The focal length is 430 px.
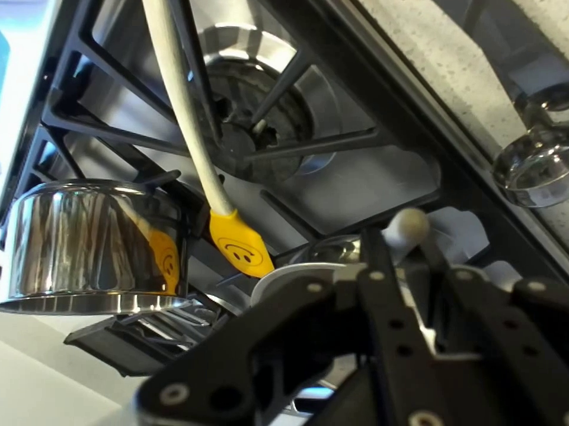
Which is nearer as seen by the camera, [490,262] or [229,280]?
[490,262]

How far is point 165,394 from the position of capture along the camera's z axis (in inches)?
3.36

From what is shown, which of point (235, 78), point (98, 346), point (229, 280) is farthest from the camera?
point (98, 346)

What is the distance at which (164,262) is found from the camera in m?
0.413

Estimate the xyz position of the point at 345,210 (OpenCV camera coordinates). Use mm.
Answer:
(64, -3, 449)

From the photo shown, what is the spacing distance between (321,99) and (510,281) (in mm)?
205

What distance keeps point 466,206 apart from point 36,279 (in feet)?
1.184

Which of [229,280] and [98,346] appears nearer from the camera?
[229,280]

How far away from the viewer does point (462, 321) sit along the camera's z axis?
4.19 inches

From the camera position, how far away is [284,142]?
363 millimetres

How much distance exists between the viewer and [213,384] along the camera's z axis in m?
0.088

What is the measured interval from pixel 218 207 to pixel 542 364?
1.067 feet

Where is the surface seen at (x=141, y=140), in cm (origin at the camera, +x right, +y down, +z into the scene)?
(-12.3, -6.3, 38.6)

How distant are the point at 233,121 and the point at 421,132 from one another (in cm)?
16.9

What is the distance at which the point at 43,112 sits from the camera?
40.3cm

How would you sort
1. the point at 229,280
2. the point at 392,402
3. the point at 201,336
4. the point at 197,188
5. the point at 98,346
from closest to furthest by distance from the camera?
1. the point at 392,402
2. the point at 197,188
3. the point at 229,280
4. the point at 201,336
5. the point at 98,346

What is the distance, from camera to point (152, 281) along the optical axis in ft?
1.318

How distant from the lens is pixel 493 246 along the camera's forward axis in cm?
30.5

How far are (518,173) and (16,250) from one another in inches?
16.35

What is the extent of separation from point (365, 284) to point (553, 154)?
0.614ft

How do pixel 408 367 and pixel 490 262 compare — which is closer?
pixel 408 367

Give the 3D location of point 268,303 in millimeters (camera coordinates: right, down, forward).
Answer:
(-4, 24, 114)

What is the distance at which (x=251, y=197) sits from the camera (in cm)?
45.6
